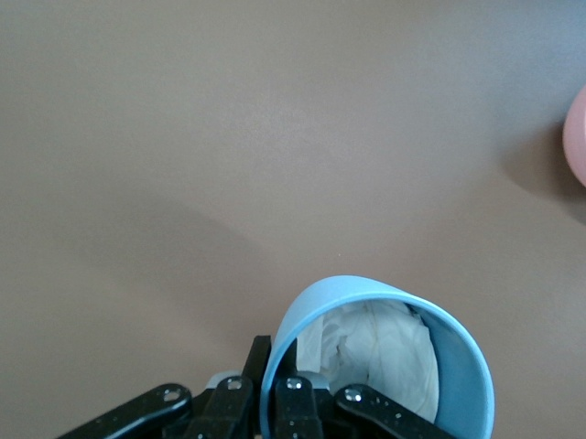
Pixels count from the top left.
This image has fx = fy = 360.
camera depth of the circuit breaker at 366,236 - no circuit breaker visible
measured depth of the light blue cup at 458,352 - 5.7 inches
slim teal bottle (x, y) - no slim teal bottle visible
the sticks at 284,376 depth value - sticks not found
